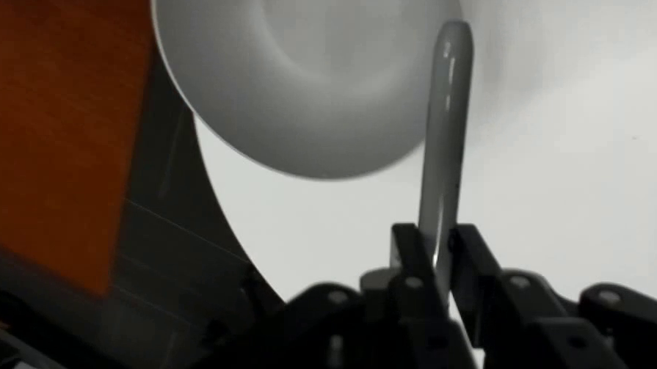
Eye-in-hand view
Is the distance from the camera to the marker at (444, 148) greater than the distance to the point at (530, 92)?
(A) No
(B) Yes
(A)
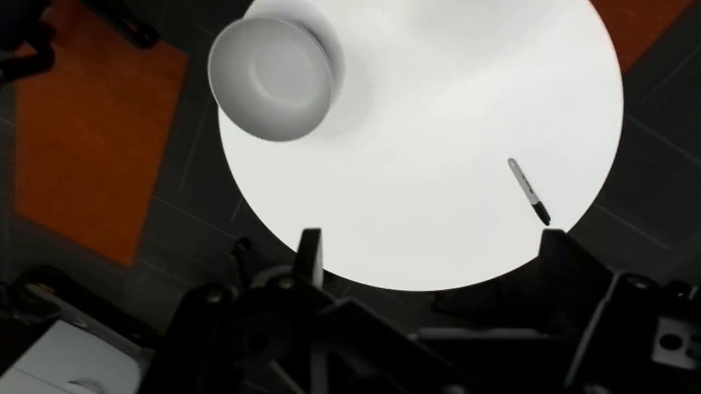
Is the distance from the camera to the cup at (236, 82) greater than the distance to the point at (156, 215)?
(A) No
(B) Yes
(A)
